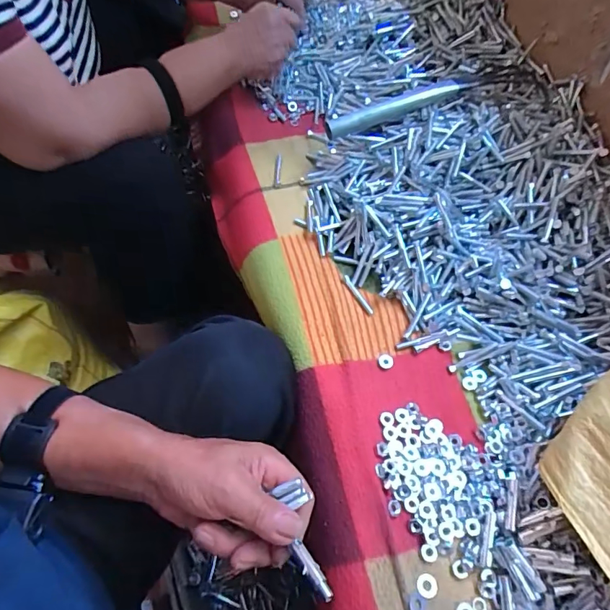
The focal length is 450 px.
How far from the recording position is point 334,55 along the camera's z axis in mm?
717

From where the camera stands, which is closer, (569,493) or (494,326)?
(569,493)

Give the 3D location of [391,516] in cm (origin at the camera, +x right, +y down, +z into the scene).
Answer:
(7.8, 19.2, 40.5)

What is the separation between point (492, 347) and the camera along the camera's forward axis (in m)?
0.480

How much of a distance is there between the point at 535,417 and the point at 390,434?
142mm

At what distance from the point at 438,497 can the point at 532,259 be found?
0.274 metres

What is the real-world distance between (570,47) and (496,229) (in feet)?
0.947

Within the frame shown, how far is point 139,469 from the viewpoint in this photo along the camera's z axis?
341mm

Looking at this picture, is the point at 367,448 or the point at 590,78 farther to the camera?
the point at 590,78

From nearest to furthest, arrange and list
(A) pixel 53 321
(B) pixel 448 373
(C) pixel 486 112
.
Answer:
(B) pixel 448 373 < (C) pixel 486 112 < (A) pixel 53 321

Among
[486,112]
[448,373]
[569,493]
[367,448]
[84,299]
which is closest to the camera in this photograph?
[569,493]

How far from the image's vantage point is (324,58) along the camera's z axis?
714 millimetres

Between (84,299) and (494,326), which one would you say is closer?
(494,326)

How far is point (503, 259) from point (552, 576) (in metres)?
0.311

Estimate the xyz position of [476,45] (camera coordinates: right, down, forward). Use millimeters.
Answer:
(264, -398, 686)

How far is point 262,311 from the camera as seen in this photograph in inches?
20.64

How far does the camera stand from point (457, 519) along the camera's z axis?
40.4 cm

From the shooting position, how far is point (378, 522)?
0.397 m

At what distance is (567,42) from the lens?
0.608 metres

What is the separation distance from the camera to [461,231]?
54.6 cm

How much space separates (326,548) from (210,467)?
0.146m

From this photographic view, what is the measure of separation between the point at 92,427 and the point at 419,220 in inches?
15.45

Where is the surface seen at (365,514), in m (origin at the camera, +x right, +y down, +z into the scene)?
(0.054, 0.187, 0.399)
